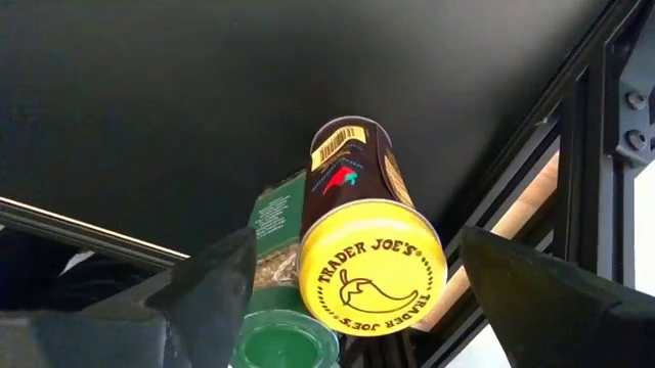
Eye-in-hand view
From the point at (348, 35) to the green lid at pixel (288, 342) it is 15 cm.
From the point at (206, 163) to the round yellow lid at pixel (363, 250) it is 14 cm.
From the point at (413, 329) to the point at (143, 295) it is 27 cm.
